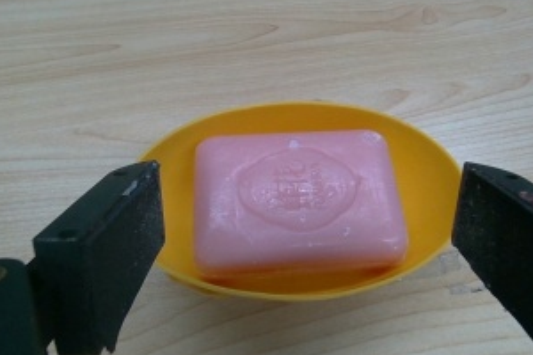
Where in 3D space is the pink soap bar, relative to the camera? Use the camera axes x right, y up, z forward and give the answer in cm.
(1.0, -1.7, 13.7)
